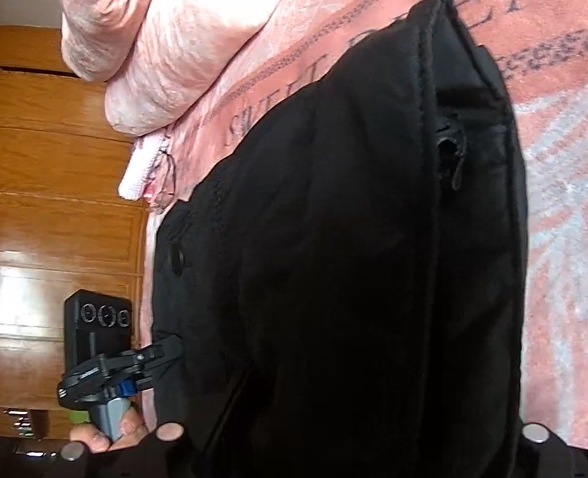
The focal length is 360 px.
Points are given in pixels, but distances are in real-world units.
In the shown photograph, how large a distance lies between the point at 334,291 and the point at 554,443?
0.207ft

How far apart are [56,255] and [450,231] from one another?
6.932ft

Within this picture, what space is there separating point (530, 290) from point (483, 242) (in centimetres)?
4.8

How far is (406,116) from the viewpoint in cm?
7.6

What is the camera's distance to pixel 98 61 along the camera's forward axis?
548mm

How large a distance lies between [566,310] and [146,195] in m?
1.06

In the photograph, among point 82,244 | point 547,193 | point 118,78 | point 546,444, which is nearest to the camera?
point 546,444

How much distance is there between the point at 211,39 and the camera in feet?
1.39

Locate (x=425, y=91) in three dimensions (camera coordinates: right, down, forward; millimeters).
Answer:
(29, -36, 75)

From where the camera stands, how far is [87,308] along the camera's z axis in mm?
346

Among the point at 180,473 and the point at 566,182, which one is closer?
the point at 180,473

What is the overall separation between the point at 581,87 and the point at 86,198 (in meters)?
2.19

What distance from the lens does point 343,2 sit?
0.24 meters

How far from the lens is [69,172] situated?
1.77 m

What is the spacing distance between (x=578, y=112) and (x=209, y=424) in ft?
0.50

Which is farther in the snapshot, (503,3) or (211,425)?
(503,3)

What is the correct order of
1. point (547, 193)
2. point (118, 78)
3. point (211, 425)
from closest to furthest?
point (211, 425) → point (547, 193) → point (118, 78)

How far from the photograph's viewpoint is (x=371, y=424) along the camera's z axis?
7.1cm

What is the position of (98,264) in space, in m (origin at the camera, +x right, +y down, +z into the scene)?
(-1.130, 0.111, 1.808)

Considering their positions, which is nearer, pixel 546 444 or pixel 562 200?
pixel 546 444

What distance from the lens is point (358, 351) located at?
7.6 centimetres

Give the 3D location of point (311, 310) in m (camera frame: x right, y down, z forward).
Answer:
(0.004, 0.017, 0.086)

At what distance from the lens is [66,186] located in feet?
5.74
